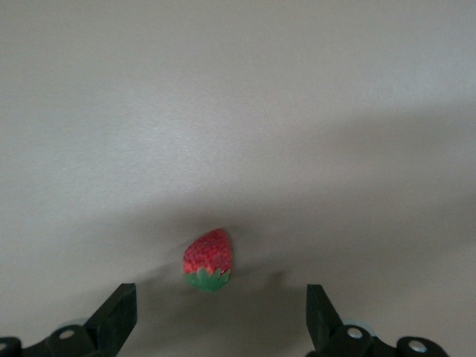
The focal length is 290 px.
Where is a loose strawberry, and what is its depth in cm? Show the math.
Location: (209, 259)
Edge pixels: (204, 235), (212, 290)
Apparent size = sqrt((212 - 204)^2 + (290 - 235)^2) = 56 px
Real size: about 3.3 cm
Distance from the camera = focal length * real size / apparent size = 290 * 3.3 / 56 = 17.1 cm
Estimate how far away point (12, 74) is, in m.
0.174
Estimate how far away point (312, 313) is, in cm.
13.7
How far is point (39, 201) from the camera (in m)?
0.176
